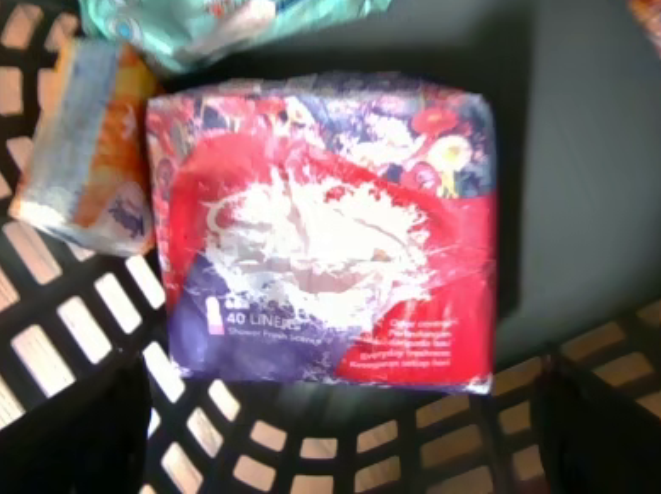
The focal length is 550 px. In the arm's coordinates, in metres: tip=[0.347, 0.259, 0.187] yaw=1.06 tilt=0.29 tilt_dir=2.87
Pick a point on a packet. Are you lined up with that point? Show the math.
Packet: at (323, 177)
Going straight down, the gripper lands at: (354, 232)
Gap right in the image ~ -0.011 m
Gap up in the image ~ 0.020 m
Image right, in the arm's axes = (cos(yaw), sin(yaw)) = (cos(1.06), sin(1.06)) = (0.489, 0.872)
Image up, in the arm's axes = (-sin(yaw), cos(yaw)) = (-0.872, 0.489)
Move = gap right * image right + gap up * image up = -0.011 * (0.489, 0.872) + 0.020 * (-0.872, 0.489) = (-0.023, 0.000) m
Target = tip + move = (0.347, 0.259) + (-0.023, 0.000) = (0.324, 0.259) m
Length of the move = sqrt((-0.023)**2 + 0.000**2) = 0.023 m
Lined up (within 0.02 m)? 0.023 >= 0.02, so no
